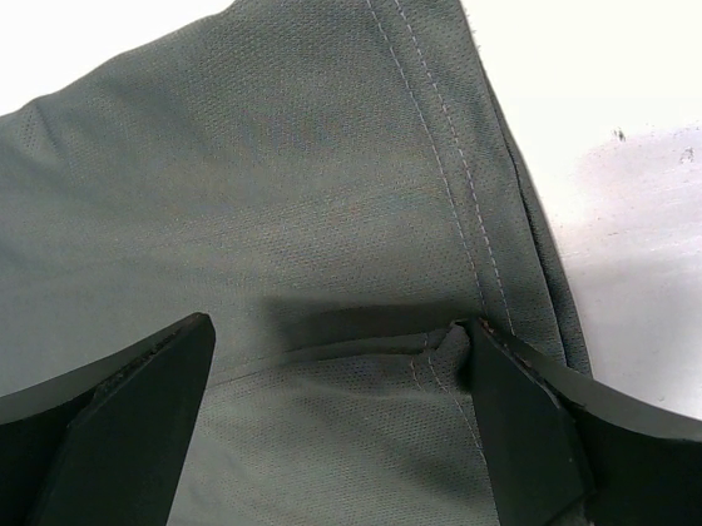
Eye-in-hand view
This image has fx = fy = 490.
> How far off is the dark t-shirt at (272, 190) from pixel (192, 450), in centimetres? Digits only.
11.8
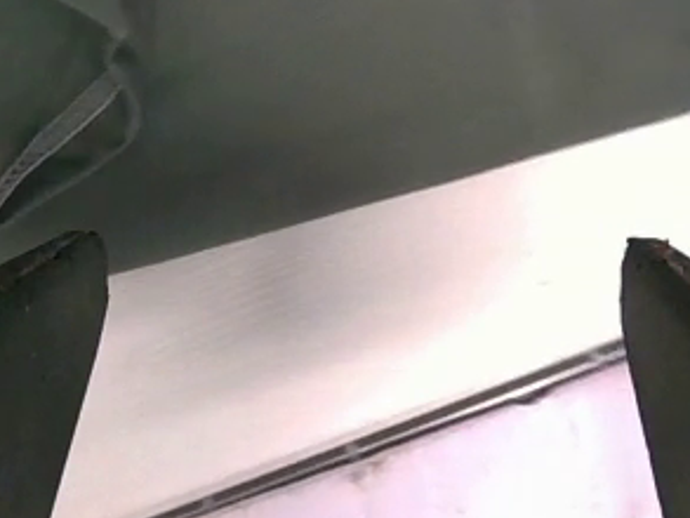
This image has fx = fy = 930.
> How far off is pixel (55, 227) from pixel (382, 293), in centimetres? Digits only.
10.4
